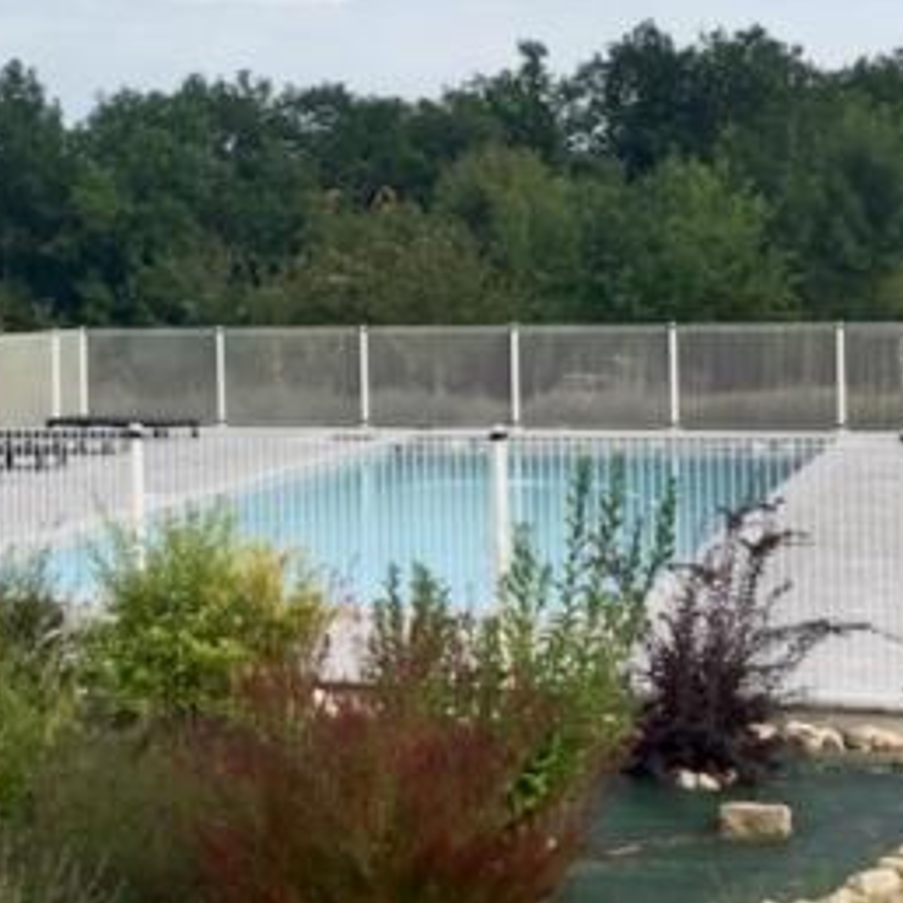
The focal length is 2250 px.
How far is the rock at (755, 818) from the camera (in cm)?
836.7
